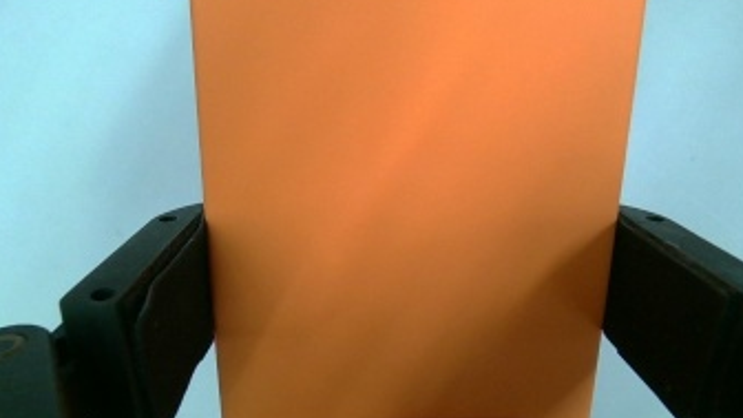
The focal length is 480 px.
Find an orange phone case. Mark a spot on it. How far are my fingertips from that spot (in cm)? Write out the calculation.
Where the fingertips would meet: at (418, 241), depth ≈ 11.2 cm
Orange phone case: at (416, 91), depth ≈ 7.6 cm
Forward = object depth - fingertip depth = 7.6 - 11.2 = -3.6 cm
Right of the fingertips ≈ -0.3 cm
Down from the fingertips ≈ -2.4 cm
Distance = √(forward² + right² + down²) = √((-3.6)² + (-0.3)² + (-2.4)²) = 4.3 cm
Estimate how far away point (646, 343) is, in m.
0.078
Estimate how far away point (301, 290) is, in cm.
8.4
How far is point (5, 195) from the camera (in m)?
0.211
